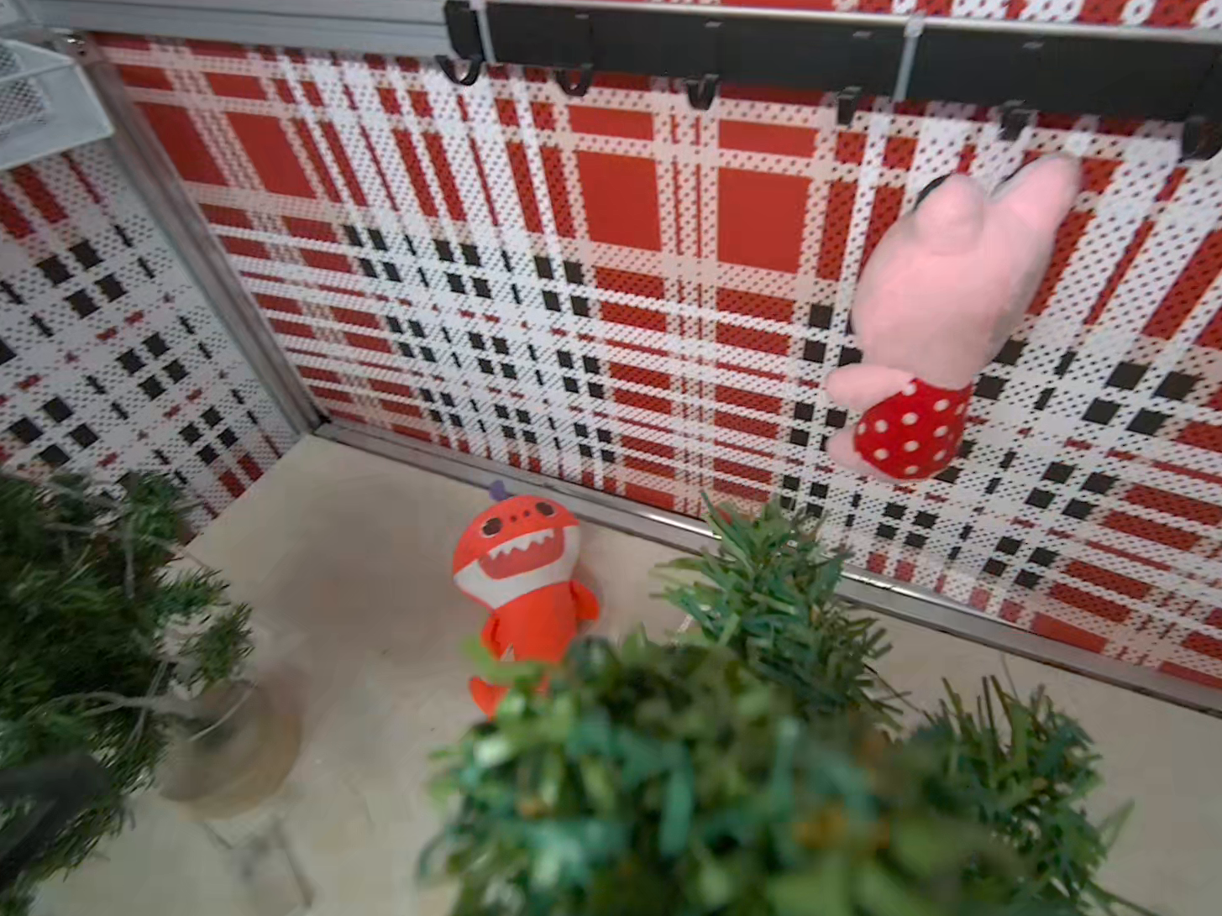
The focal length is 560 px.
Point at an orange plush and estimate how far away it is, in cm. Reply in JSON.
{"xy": [518, 546], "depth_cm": 54.1}
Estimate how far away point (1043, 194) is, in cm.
29.7
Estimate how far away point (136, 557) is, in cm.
35.9
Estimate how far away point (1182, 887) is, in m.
0.434
